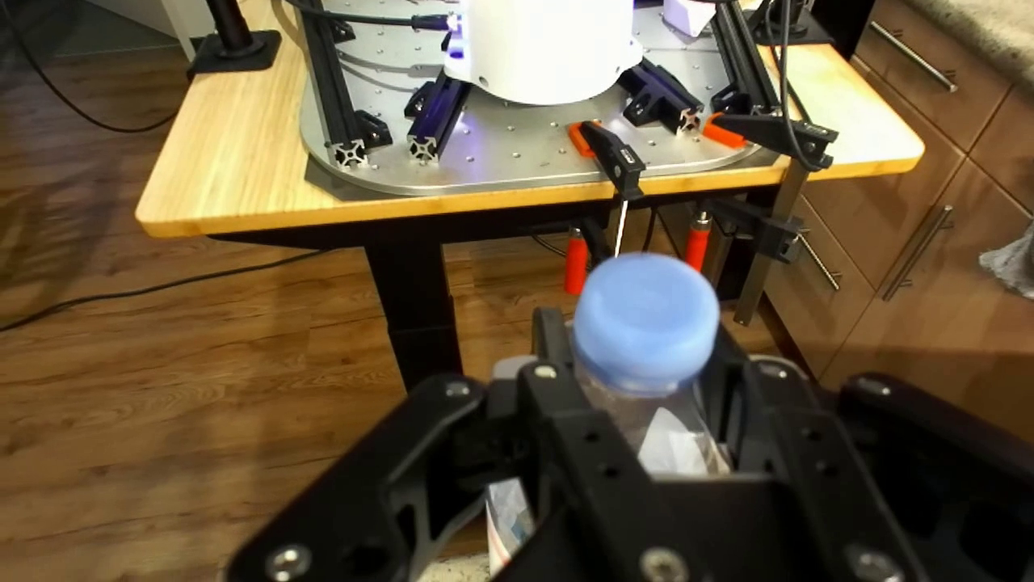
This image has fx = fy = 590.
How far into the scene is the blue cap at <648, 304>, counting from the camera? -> The camera is 14.2cm from the blue cap at <648, 304>.
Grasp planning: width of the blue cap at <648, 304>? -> Just about 3.4cm.
